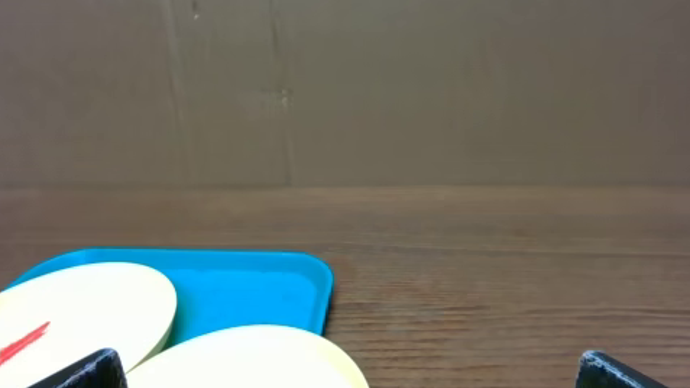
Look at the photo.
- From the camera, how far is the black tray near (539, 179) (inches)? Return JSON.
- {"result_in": null}
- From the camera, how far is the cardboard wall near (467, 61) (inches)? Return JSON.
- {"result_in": 22.4}
